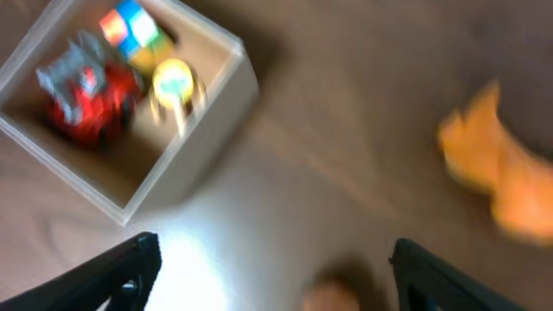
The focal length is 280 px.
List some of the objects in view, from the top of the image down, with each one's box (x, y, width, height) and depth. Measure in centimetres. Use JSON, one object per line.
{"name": "colorful toy cube", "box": [99, 0, 75, 74], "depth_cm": 31.4}
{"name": "gray box", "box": [0, 0, 258, 225], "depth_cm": 34.5}
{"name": "red toy truck", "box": [36, 32, 107, 114], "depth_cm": 29.9}
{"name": "yellow toy figure", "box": [150, 59, 55, 77], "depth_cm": 34.7}
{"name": "yellow toy figure", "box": [439, 82, 114, 162], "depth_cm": 30.0}

